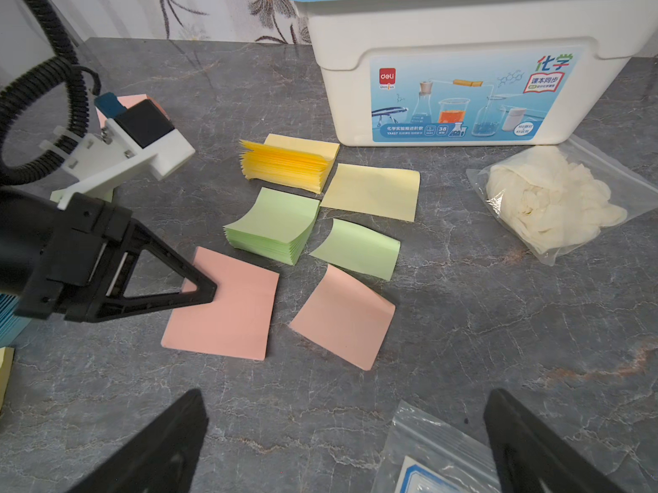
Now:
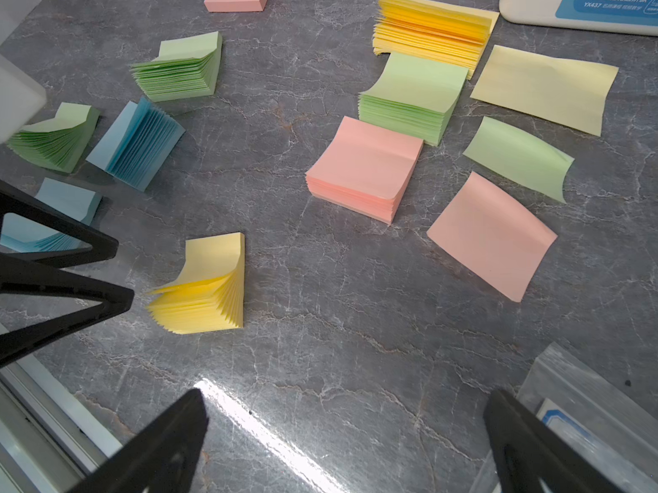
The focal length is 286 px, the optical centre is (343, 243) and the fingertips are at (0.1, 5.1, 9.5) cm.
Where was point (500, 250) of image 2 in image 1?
[354, 327]
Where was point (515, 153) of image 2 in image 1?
[360, 242]
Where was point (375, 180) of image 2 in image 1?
[252, 287]
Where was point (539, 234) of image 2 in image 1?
[383, 306]
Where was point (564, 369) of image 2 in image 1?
[415, 423]
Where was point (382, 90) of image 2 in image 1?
[249, 218]
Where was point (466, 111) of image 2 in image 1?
[322, 215]
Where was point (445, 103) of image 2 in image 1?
[297, 229]
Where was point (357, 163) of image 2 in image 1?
[237, 273]
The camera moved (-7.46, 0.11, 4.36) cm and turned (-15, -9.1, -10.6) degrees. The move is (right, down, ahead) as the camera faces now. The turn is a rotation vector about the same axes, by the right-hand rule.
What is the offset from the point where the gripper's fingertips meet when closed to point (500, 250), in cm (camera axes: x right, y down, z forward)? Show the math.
Match in image 1: (354, 327)
Lens distortion: small
With the camera's turn undone = (354, 327) rotated by (15, 9.1, 10.6) degrees = (390, 255)
Shift in x = 390 − 500 = -110 px
Pixels from centre = 390 − 343 = 47 px
Depth = (focal length × move right − pixels from centre × move ahead) / shift = (286 × (-7.46) − 47 × 4.36) / (-110) = (-2133.56 − 204.92) / (-110) = -2338.48 / (-110) = 21.3 cm
Right of the camera = (x − centre x) × depth / focal length = (500 − 343) × 21.3 / 286 = 11.7 cm
Down from the camera = (y − centre y) × depth / focal length = (250 − 243) × 21.3 / 286 = 0.5 cm
From the fingertips = (right, down, depth) − fingertips = (11.7, 0.5, 21.3) − (0.1, 5.1, 9.5) = (11.6, -4.6, 11.8) cm
If I closed now, would that point be between the fingertips? no
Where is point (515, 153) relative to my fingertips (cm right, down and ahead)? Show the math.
Match in image 1: (360, 242)
Lens distortion: small
With the camera's turn undone = (360, 242) rotated by (15, 9.1, 10.6) degrees = (415, 172)
Shift in x = 415 − 515 = -100 px
Pixels from centre = 415 − 343 = 72 px
Depth = (focal length × move right − pixels from centre × move ahead) / shift = (286 × (-7.46) − 72 × 4.36) / (-100) = (-2133.56 − 313.92) / (-100) = -2447.48 / (-100) = 24.5 cm
Right of the camera ≈ 14.7 cm
Down from the camera ≈ -7.2 cm
From the fingertips = (right, down, depth) − fingertips = (14.7, -7.2, 24.5) − (0.1, 5.1, 9.5) = (14.6, -12.3, 15.0) cm
If I closed now, would that point be between the fingertips? no
